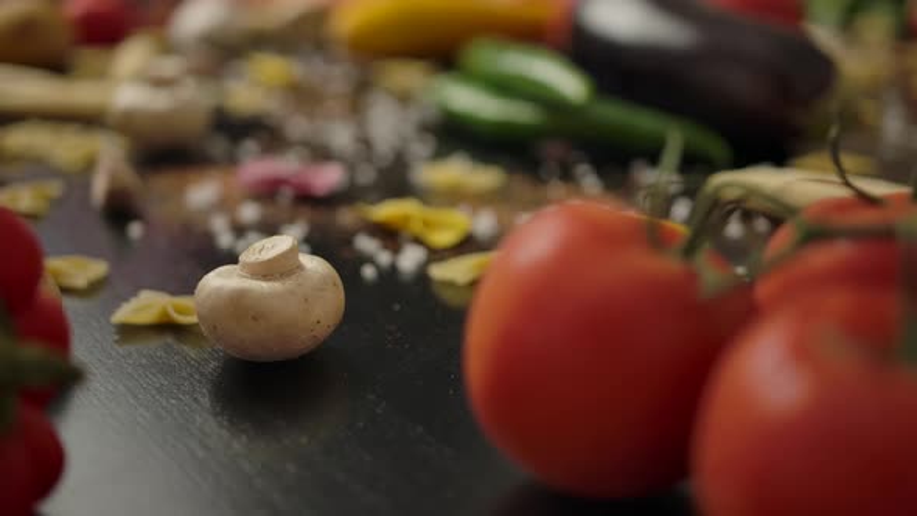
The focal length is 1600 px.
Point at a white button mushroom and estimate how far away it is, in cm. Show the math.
Pixel: (271, 302)
Endpoints: (198, 316), (342, 289)
Size in the image = sqrt((342 - 198)^2 + (316 - 289)^2) = 147 px
Actual size: about 3.9 cm
Depth = focal length * actual size / size in the image = 1600 * 3.9 / 147 = 42.4 cm
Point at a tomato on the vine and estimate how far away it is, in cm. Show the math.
Pixel: (591, 352)
Endpoints: (578, 202), (603, 495)
Size in the image = sqrt((603 - 578)^2 + (495 - 202)^2) = 294 px
Actual size: about 6.4 cm
Depth = focal length * actual size / size in the image = 1600 * 6.4 / 294 = 34.8 cm
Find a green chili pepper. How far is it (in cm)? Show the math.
Pixel: (568, 123)
Endpoints: (431, 95), (726, 145)
Size in the image = sqrt((726 - 431)^2 + (145 - 95)^2) = 299 px
Actual size: about 12.2 cm
Depth = focal length * actual size / size in the image = 1600 * 12.2 / 299 = 65.3 cm
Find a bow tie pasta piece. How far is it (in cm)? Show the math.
Pixel: (420, 221)
Endpoints: (361, 207), (470, 232)
Size in the image = sqrt((470 - 361)^2 + (232 - 207)^2) = 112 px
Actual size: about 3.7 cm
Depth = focal length * actual size / size in the image = 1600 * 3.7 / 112 = 52.9 cm
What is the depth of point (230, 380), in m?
0.42
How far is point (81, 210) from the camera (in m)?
0.55
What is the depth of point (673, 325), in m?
0.34
